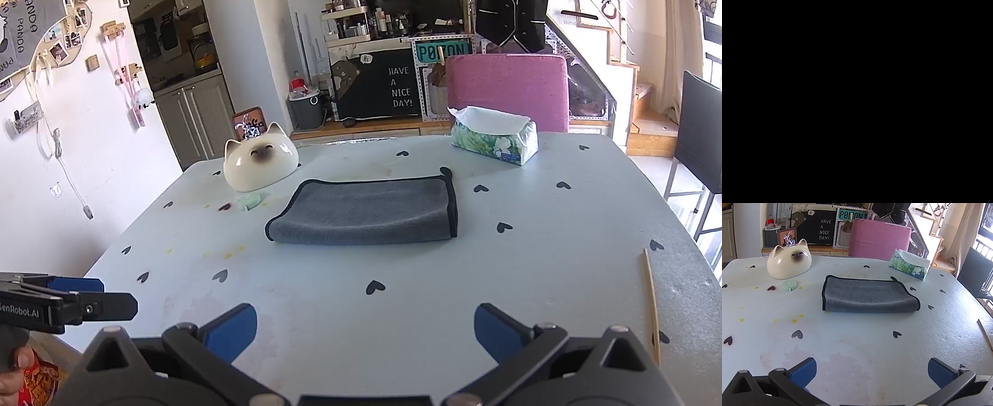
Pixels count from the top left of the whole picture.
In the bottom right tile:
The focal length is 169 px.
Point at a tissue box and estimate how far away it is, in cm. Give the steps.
Position in the image: (910, 265)
Edges: (891, 256), (928, 271)
Apparent size = sqrt((928 - 891)^2 + (271 - 256)^2) = 40 px
True size ≈ 17.5 cm
Distance from the camera = focal length * true size / apparent size = 169 * 17.5 / 40 = 73.9 cm
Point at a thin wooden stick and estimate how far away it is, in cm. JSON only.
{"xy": [989, 342], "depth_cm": 49.8}
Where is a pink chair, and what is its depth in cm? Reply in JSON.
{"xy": [880, 239], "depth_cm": 186.1}
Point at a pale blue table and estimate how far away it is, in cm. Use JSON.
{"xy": [850, 343], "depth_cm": 39.2}
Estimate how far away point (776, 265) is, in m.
0.48
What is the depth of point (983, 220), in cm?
209.2
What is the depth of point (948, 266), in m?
2.67
